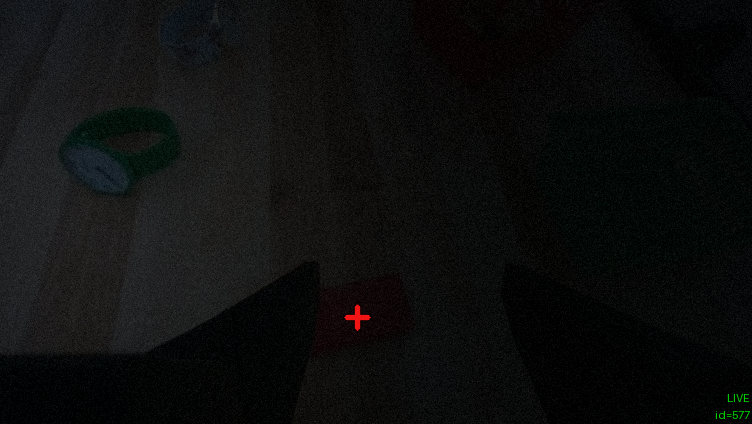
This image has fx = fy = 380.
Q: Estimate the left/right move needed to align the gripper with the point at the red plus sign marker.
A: 2.2cm to the left
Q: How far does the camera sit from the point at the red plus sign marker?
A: 22.1cm
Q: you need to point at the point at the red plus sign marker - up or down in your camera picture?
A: down
